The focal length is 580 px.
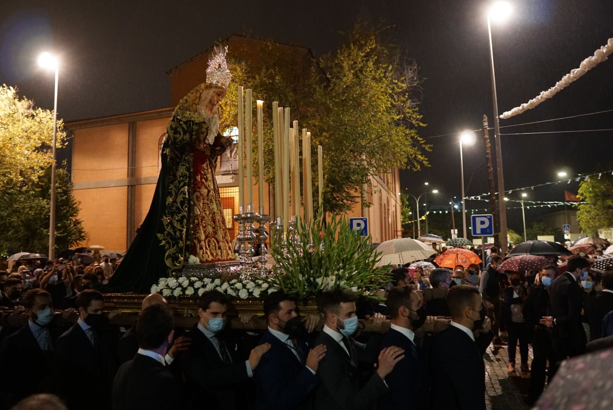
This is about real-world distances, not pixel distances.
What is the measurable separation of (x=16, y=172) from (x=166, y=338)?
95.3ft

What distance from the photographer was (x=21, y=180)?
2969cm

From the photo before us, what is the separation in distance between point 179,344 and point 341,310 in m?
1.27

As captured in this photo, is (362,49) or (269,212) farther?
(269,212)

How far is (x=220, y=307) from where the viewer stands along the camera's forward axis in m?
4.53

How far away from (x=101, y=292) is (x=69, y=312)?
63cm

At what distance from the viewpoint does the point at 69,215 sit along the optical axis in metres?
35.2

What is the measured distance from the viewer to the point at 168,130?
7020mm

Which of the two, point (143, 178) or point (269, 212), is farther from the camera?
point (143, 178)

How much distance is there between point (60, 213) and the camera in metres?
34.5

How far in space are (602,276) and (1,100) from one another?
29.7m

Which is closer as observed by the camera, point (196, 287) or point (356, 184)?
point (196, 287)

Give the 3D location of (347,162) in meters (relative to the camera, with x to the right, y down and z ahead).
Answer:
(1.42, -1.48, 20.00)

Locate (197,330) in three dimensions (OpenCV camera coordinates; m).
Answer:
(-0.86, 0.99, 4.55)

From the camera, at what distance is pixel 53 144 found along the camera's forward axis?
83.8 feet

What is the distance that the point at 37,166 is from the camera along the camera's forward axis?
30.0 metres

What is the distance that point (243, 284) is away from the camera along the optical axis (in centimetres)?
566

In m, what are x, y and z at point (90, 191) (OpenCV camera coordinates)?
(-13.72, -0.88, 36.50)

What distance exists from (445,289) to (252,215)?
3.09 meters

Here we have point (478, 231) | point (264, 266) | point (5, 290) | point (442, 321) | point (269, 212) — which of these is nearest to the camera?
point (442, 321)

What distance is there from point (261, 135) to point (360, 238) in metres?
1.60

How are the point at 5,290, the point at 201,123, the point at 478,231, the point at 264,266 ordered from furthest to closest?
the point at 478,231 → the point at 5,290 → the point at 201,123 → the point at 264,266

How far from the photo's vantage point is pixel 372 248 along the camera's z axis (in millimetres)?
5609
